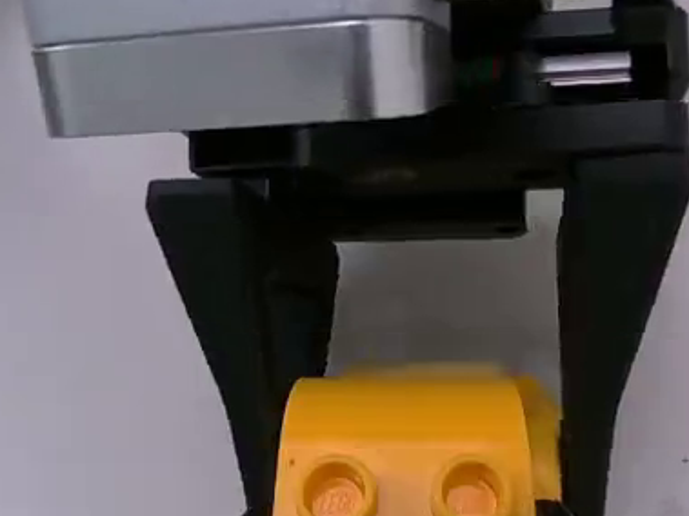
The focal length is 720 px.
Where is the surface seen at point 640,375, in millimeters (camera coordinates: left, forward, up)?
(-76, 176, -30)

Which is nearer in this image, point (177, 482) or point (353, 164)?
point (353, 164)

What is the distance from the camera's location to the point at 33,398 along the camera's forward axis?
0.661 feet

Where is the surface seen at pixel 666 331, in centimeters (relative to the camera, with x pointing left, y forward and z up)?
(-8.5, 18.2, -2.0)

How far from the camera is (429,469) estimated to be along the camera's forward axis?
0.291 ft

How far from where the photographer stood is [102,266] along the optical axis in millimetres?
228

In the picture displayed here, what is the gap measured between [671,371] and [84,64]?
0.151m

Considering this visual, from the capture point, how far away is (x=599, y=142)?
4.46 inches

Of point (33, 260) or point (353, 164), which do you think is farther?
point (33, 260)

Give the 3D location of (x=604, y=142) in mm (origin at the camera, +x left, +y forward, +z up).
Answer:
(-42, 113, 19)

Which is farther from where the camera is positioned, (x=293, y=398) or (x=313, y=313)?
(x=313, y=313)

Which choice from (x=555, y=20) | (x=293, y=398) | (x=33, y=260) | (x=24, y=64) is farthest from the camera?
(x=24, y=64)

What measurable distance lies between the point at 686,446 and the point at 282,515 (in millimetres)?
118

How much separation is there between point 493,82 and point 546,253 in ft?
0.310

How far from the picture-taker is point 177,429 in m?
0.189

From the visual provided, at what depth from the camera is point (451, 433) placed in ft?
0.300

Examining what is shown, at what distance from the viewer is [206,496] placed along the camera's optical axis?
0.577 feet

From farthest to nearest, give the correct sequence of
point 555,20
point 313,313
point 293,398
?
point 313,313
point 555,20
point 293,398

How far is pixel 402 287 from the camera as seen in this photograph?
205 millimetres

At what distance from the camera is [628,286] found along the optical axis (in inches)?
4.51

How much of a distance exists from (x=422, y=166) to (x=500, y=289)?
82 millimetres

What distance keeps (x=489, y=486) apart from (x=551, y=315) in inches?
4.43

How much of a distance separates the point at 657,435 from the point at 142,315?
0.145m
